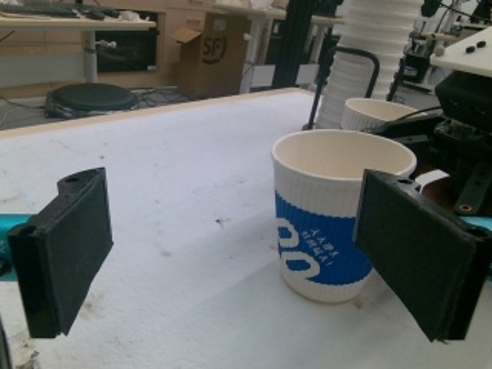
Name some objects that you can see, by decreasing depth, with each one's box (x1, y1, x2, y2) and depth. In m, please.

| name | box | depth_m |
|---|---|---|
| brown cardboard box | [172, 12, 251, 100] | 2.692 |
| white desk | [214, 5, 344, 94] | 2.422 |
| black round stool | [46, 83, 138, 118] | 1.216 |
| stack of white cups | [315, 0, 423, 129] | 0.377 |
| blue white paper cup | [272, 129, 417, 303] | 0.221 |

